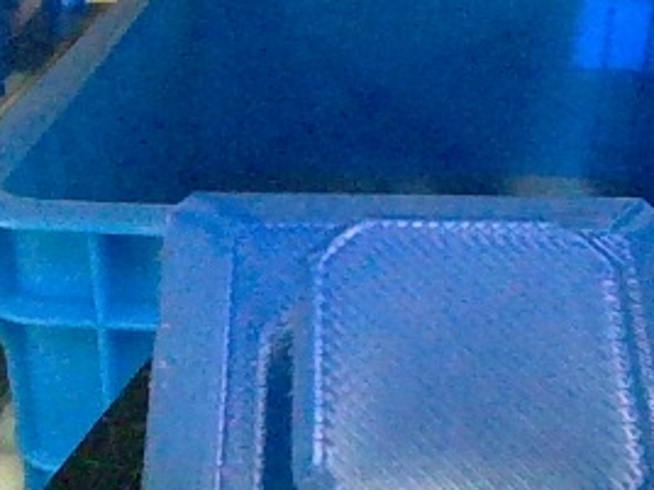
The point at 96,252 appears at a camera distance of 9.1 in.
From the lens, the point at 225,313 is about 2.8 in away.
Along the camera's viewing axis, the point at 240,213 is 2.9 in out.
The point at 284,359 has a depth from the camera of 2.7 in.
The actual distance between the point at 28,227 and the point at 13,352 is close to 1.8 in.
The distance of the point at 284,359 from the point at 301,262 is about 0.3 in.
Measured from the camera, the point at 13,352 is 10.2 in away.
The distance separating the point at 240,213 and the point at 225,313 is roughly 0.3 in.
